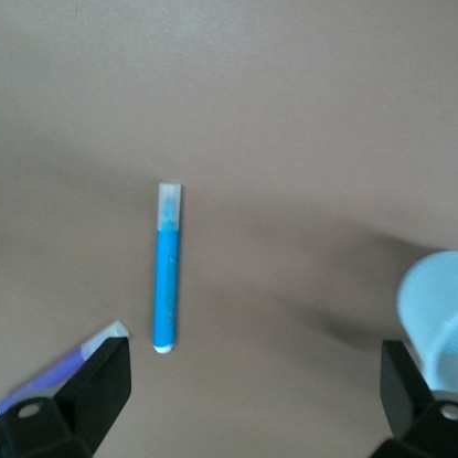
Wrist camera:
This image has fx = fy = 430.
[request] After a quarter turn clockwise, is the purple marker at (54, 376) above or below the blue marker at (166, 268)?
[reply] above
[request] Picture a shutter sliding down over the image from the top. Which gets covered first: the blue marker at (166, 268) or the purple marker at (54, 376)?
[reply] the blue marker
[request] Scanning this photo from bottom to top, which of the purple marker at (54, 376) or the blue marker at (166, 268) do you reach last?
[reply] the blue marker
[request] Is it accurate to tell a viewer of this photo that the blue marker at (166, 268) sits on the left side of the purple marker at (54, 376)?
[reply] no
